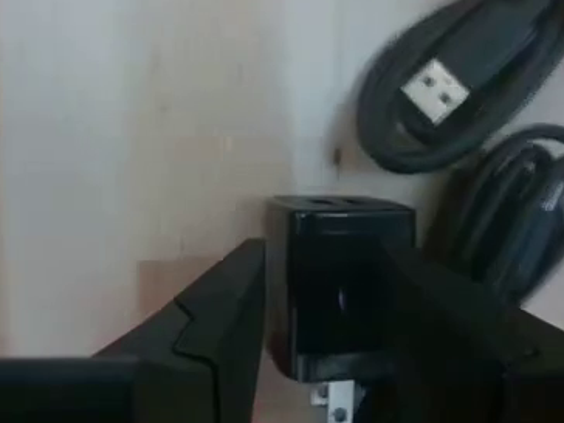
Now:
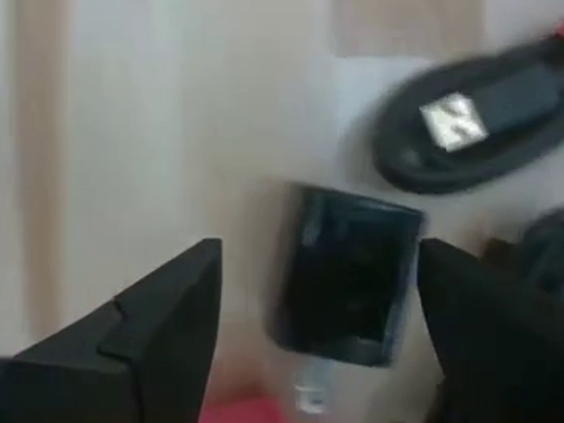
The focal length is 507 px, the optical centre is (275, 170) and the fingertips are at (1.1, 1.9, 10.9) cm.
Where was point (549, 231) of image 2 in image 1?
[512, 156]
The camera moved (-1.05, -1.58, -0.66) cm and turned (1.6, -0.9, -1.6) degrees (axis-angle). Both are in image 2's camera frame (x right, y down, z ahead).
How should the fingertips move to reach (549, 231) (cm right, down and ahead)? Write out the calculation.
Match in image 1: (512, 156)
Lens distortion: small
With the camera's turn undone = (512, 156) rotated by (-1.6, 0.9, 1.6) degrees = (522, 177)
Shift in y = 177 − 231 = -54 px
Pixels from centre = 177 − 170 = 7 px
Depth = (focal length × move down − pixels from centre × move ahead) / shift = (507 × (-1.58) − 7 × (-0.66)) / (-54) = (-801.06 − (-4.62)) / (-54) = -796.44 / (-54) = 14.7 cm
Right of the camera = (x − centre x) × depth / focal length = (549 − 275) × 14.7 / 507 = 7.9 cm
Down from the camera = (y − centre y) × depth / focal length = (231 − 170) × 14.7 / 507 = 1.8 cm
Offset = (right, down, depth) − fingertips = (7.9, 1.8, 14.7) − (1.1, 1.9, 10.9) = (6.8, -0.1, 3.8) cm
Between the fingers? no
